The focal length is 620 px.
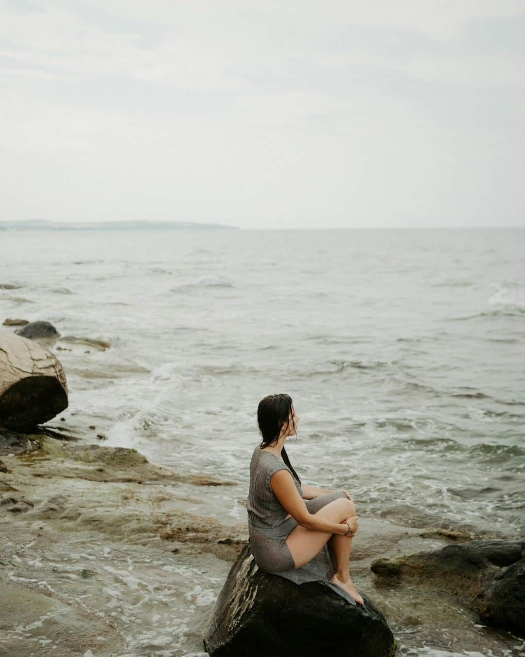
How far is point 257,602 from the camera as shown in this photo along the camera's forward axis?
399 cm

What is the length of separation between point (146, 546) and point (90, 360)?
31.0 feet

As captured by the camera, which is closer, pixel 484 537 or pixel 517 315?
pixel 484 537

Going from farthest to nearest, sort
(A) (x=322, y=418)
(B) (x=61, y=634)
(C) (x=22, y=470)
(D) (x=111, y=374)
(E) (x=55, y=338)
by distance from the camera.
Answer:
(E) (x=55, y=338), (D) (x=111, y=374), (A) (x=322, y=418), (C) (x=22, y=470), (B) (x=61, y=634)

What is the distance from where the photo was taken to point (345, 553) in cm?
435

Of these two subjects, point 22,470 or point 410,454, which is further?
point 410,454

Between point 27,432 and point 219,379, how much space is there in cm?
614

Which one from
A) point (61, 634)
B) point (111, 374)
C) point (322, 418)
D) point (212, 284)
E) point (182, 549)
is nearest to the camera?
point (61, 634)

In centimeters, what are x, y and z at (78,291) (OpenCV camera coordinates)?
(-929, -185, 3138)

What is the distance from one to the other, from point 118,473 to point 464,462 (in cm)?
502

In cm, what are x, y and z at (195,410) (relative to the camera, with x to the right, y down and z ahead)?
(-123, 151, 1138)

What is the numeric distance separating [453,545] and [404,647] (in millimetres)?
1334

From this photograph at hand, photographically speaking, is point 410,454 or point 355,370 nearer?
point 410,454

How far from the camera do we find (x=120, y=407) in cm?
1088

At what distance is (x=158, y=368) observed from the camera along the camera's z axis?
1466cm

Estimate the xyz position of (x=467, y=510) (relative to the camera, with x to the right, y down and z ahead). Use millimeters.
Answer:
(2460, 2181, 7461)

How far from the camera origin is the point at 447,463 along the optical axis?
9180 mm

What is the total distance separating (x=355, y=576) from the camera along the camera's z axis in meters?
5.45

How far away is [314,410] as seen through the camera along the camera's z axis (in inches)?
469

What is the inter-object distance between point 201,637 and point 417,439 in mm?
6433

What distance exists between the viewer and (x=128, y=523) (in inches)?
239

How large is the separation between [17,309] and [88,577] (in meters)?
20.2

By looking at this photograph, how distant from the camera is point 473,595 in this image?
503cm
